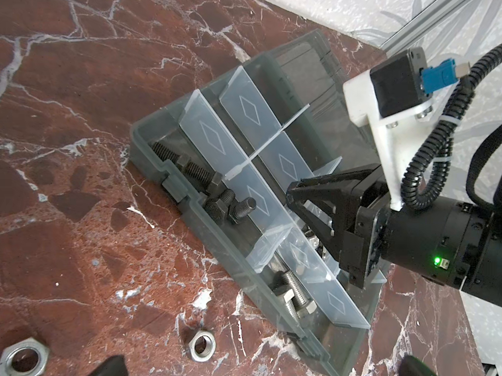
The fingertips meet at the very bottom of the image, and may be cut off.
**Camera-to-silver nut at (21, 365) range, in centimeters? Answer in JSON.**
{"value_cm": 17.7}

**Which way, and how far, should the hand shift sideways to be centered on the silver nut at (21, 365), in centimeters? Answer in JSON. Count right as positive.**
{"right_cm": -16.0}

